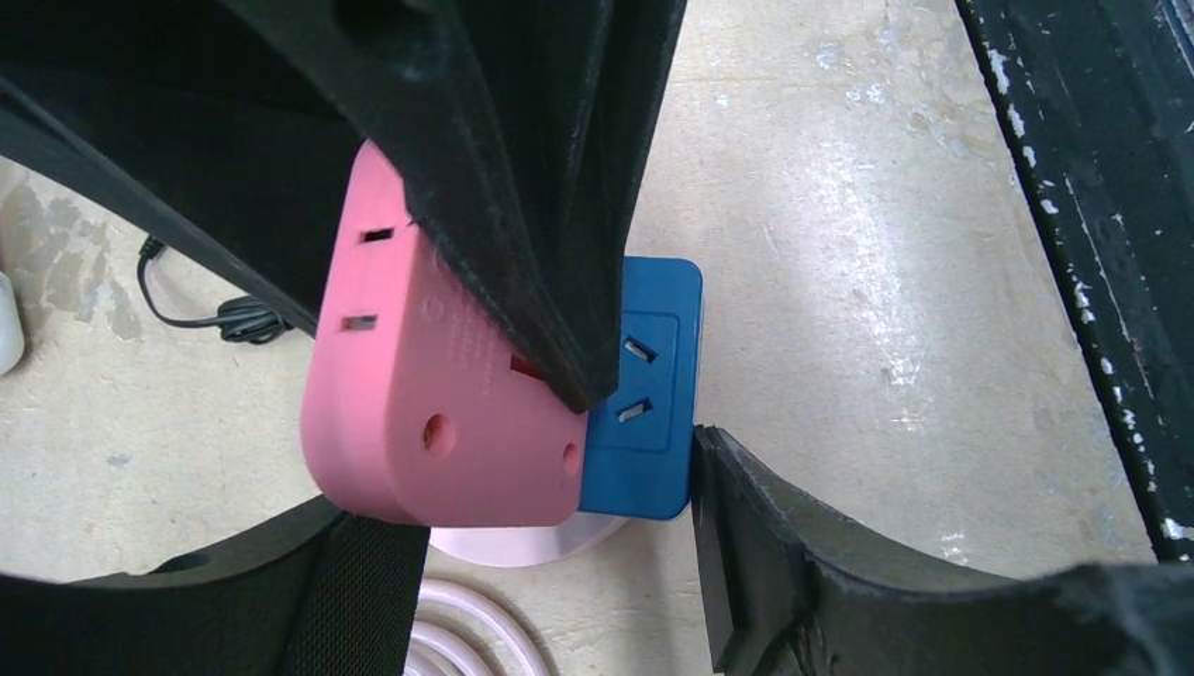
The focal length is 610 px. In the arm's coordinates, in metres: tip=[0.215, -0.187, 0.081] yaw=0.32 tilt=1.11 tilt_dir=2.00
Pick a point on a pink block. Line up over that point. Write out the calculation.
Pink block: pixel (441, 435)
Spot straight below the gripper: (574, 442)
Error right in the picture ≈ -0.003 m
Error up in the picture ≈ -0.005 m
Picture right, in the arm's axes = (cos(yaw), sin(yaw)) = (cos(0.32), sin(0.32)) = (0.949, 0.315)
Picture up, in the arm's axes = (-sin(yaw), cos(yaw)) = (-0.315, 0.949)
Move = error right · picture right + error up · picture up = -0.003 · (0.949, 0.315) + (-0.005) · (-0.315, 0.949) = (-0.001, -0.006) m
Goal = tip + move = (0.215, -0.187) + (-0.001, -0.006) = (0.214, -0.193) m
Length of the move = √((-0.001)² + (-0.006)²) = 0.006 m
Lined up before the move (within 0.02 m)? 0.006 < 0.02, so yes
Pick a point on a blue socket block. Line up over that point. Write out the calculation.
Blue socket block: pixel (639, 426)
Spot straight below the gripper: (574, 442)
Error right in the picture ≈ 0.018 m
Error up in the picture ≈ 0.001 m
Picture right, in the arm's axes = (cos(yaw), sin(yaw)) = (cos(0.32), sin(0.32)) = (0.949, 0.315)
Picture up, in the arm's axes = (-sin(yaw), cos(yaw)) = (-0.315, 0.949)
Move = error right · picture right + error up · picture up = 0.018 · (0.949, 0.315) + 0.001 · (-0.315, 0.949) = (0.017, 0.007) m
Goal = tip + move = (0.215, -0.187) + (0.017, 0.007) = (0.232, -0.180) m
Length of the move = √(0.017² + 0.007²) = 0.018 m
Lined up before the move (within 0.02 m)? 0.018 < 0.02, so yes
